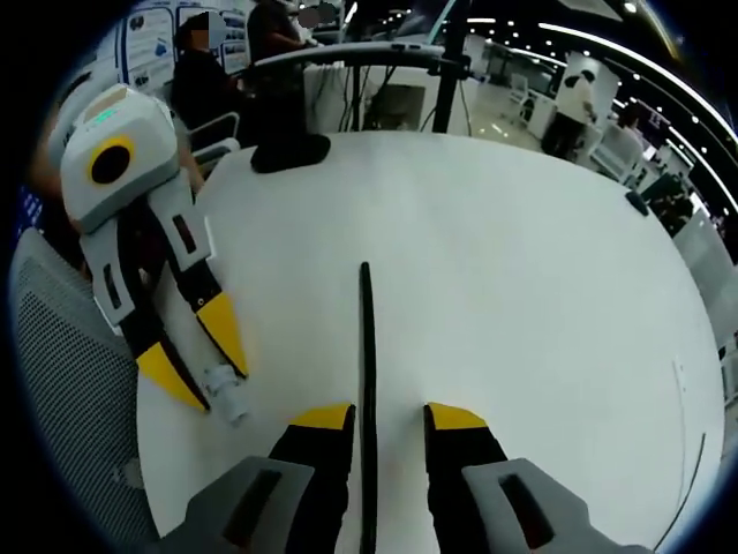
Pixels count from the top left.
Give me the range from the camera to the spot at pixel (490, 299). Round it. Around 0.17 m.
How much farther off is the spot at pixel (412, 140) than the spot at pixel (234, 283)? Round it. Around 0.15 m.
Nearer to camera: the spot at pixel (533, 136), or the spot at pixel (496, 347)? The spot at pixel (496, 347).
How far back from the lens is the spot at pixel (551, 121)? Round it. Around 2.26 m.
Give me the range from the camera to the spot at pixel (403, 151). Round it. Around 0.28 m.
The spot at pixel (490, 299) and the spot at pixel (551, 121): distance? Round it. Around 4.02 m.
